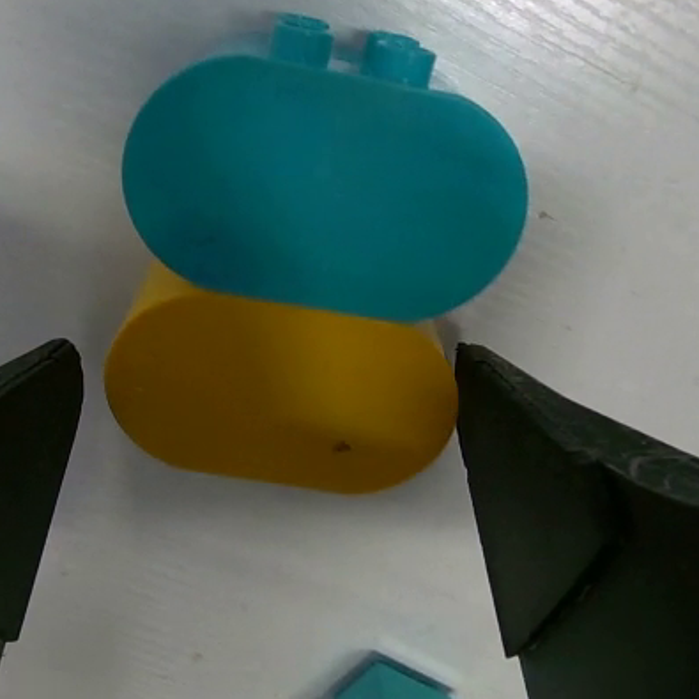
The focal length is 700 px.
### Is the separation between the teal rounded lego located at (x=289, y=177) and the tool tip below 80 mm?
yes

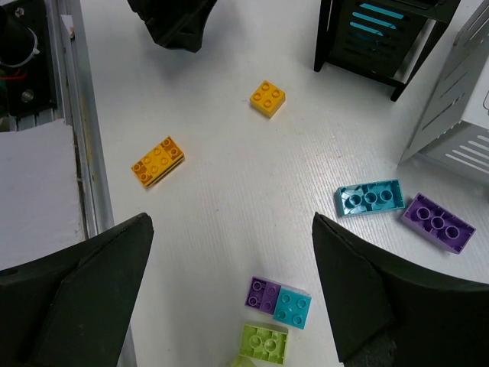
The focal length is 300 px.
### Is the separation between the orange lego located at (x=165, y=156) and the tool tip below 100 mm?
no

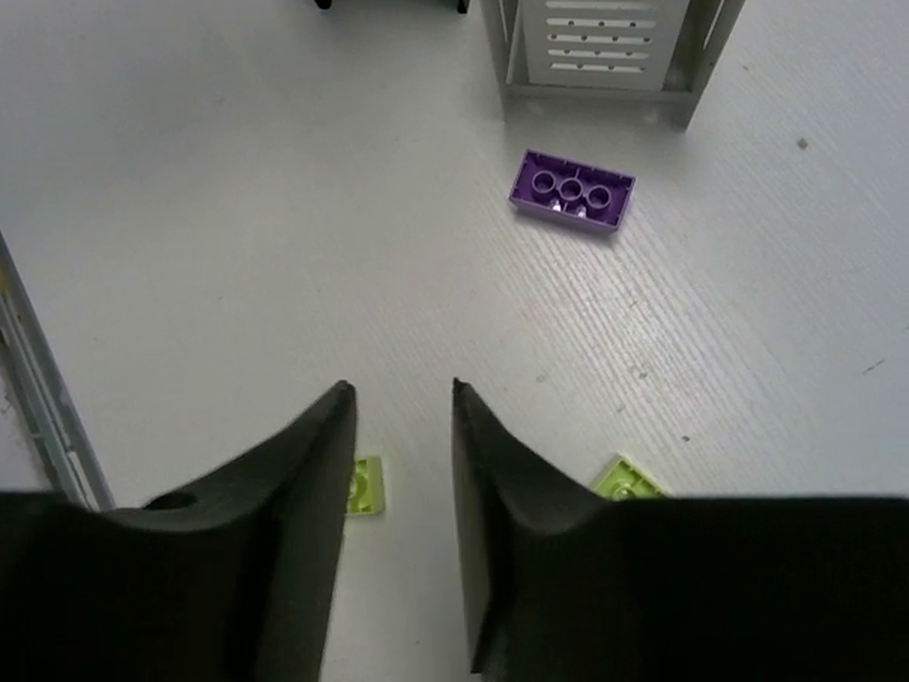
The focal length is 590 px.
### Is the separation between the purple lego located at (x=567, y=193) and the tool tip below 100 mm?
no

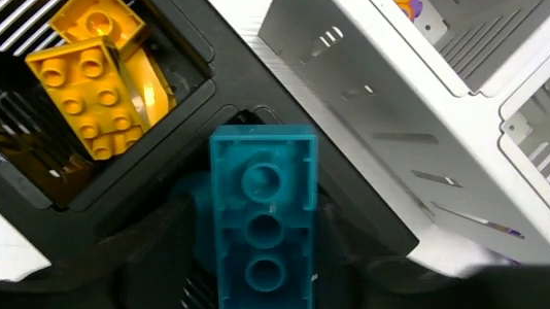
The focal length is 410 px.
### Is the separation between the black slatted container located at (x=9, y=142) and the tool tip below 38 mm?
no

